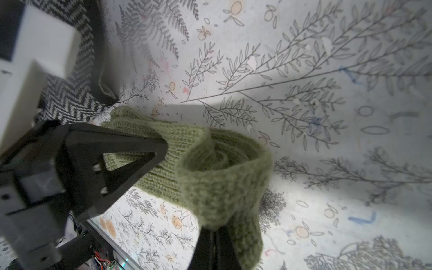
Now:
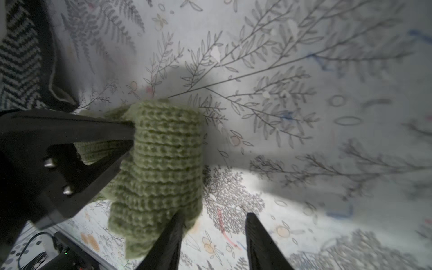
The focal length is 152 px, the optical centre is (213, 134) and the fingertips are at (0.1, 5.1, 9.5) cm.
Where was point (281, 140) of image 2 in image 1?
[307, 144]
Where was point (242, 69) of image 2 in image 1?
[276, 77]
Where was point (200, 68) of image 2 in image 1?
[236, 75]
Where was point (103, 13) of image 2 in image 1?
[153, 23]
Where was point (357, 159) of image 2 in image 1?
[382, 166]
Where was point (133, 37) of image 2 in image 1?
[177, 44]
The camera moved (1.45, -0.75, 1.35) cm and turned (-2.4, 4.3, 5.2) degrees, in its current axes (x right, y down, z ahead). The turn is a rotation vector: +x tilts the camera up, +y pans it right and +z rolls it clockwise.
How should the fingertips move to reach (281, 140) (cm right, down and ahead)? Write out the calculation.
Match in image 1: (307, 144)
Lens distortion: small
Without the rotation = (307, 144) rotated by (2.4, -4.3, -5.2) degrees = (292, 130)
Parallax in x = 292 - 281 = 11 px
Pixels from centre = 292 - 213 = 79 px
Depth = (focal length × move right - pixels from centre × move ahead) / parallax = (152 × 1.45 - 79 × 1.35) / 11 = (220.4 - 106.65) / 11 = 113.75 / 11 = 10.3 cm
Right of the camera = (x - centre x) × depth / focal length = (281 - 213) × 10.3 / 152 = 4.6 cm
Down from the camera = (y - centre y) × depth / focal length = (140 - 134) × 10.3 / 152 = 0.4 cm
Offset = (right, down, depth) - fingertips = (4.6, 0.4, 10.3) - (0.1, 5.1, 9.5) = (4.5, -4.7, 0.8) cm
If I closed now, would that point be between the fingertips? no
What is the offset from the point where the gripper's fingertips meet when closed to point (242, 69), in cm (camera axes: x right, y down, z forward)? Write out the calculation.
Match in image 1: (276, 77)
Lens distortion: small
Without the rotation = (276, 77) rotated by (2.4, -4.3, -5.2) degrees = (258, 66)
Parallax in x = 258 - 242 = 16 px
Pixels from centre = 258 - 213 = 45 px
Depth = (focal length × move right - pixels from centre × move ahead) / parallax = (152 × 1.45 - 45 × 1.35) / 16 = (220.4 - 60.75) / 16 = 159.65 / 16 = 10.0 cm
Right of the camera ≈ 1.9 cm
Down from the camera ≈ -4.0 cm
Offset = (right, down, depth) - fingertips = (1.9, -4.0, 10.0) - (0.1, 5.1, 9.5) = (1.8, -9.1, 0.5) cm
If I closed now, would that point be between the fingertips? no
